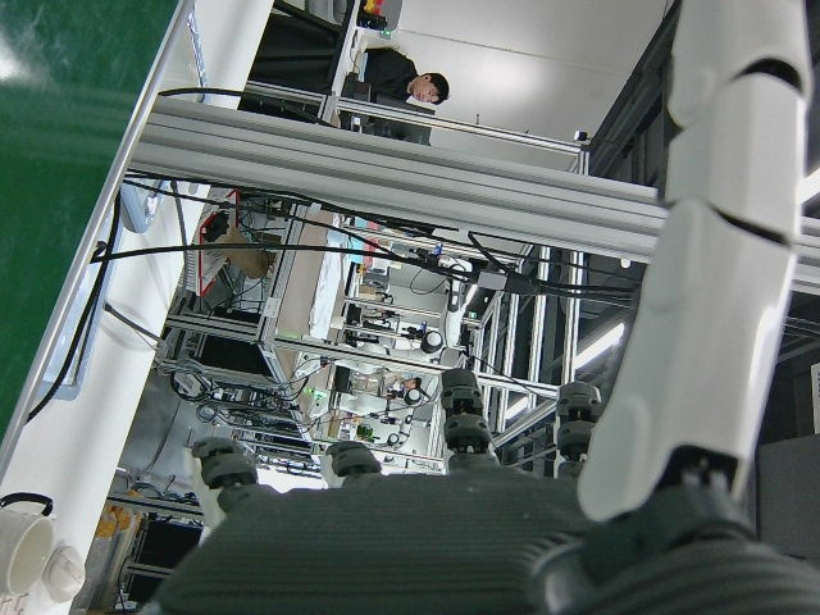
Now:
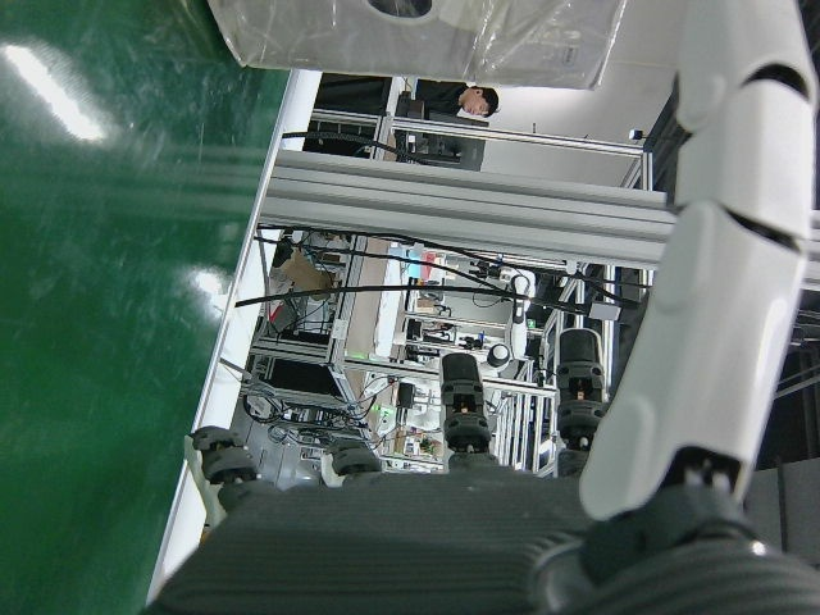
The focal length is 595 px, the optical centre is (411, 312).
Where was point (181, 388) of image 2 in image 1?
[19, 315]
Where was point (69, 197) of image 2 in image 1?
out of view
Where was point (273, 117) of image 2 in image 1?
[153, 53]
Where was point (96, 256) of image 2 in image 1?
out of view
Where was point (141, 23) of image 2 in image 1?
out of view
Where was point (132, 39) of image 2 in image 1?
out of view
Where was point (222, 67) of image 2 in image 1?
out of view
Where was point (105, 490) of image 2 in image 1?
out of view
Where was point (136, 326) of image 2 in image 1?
out of view
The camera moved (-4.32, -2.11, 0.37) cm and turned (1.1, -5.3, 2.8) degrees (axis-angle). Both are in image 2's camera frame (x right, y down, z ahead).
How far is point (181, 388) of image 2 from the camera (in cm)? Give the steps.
Match in image 1: (19, 315)
Lens distortion: small
With the camera's turn undone = (19, 315) rotated by (-1.1, 5.3, -2.8) degrees = (94, 343)
Parallax in x = 94 - 181 = -87 px
Pixels from centre = 94 - 411 = -317 px
Depth = (focal length * move right - pixels from centre * move ahead) / parallax = (595 * (-4.32) - (-317) * 0.37) / (-87) = (-2570.4 - (-117.29)) / (-87) = -2453.11 / (-87) = 28.2 cm
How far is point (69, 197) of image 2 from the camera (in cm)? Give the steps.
Match in image 1: out of view, so can't triangulate
Depth by eye: about 17.4 cm
